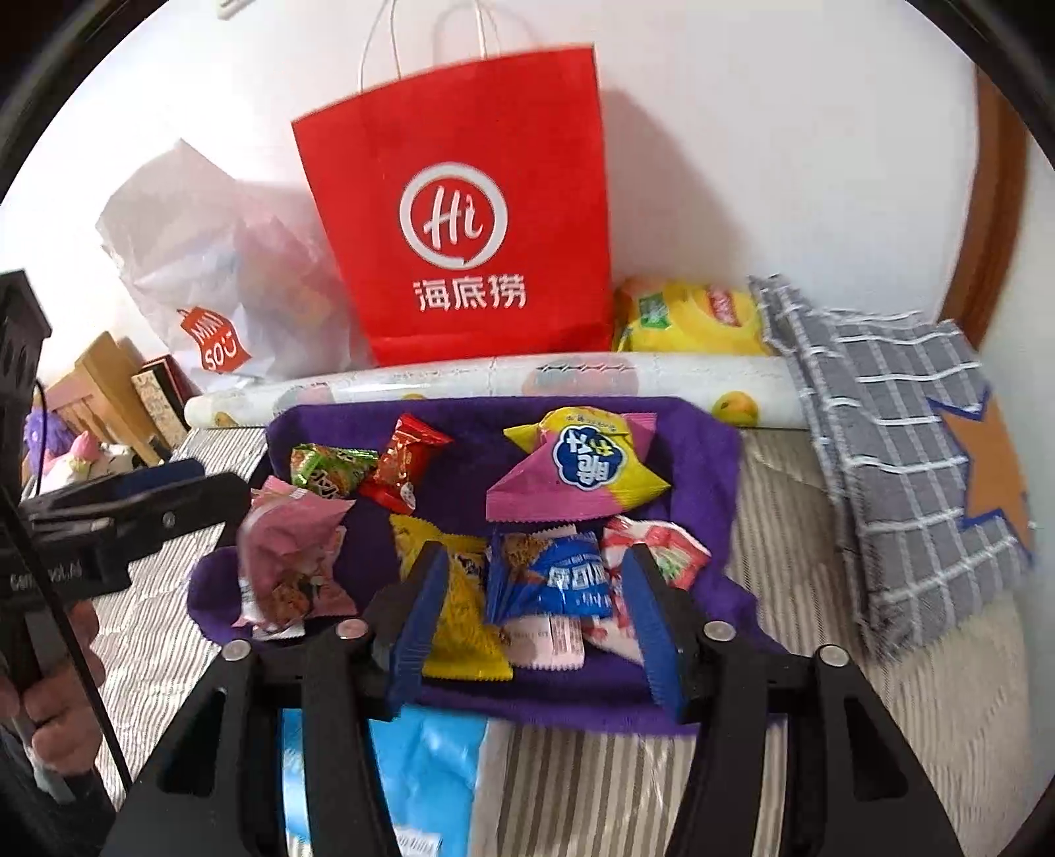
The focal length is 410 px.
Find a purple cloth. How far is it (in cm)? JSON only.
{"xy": [693, 453], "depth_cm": 24.7}
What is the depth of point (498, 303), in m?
0.305
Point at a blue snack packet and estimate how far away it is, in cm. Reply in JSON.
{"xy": [540, 575], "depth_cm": 18.6}
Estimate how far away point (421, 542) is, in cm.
19.0
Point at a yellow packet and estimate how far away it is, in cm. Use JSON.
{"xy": [467, 647], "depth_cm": 17.1}
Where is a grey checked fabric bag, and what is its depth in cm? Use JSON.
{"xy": [874, 379], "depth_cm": 24.7}
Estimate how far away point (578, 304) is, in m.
0.294
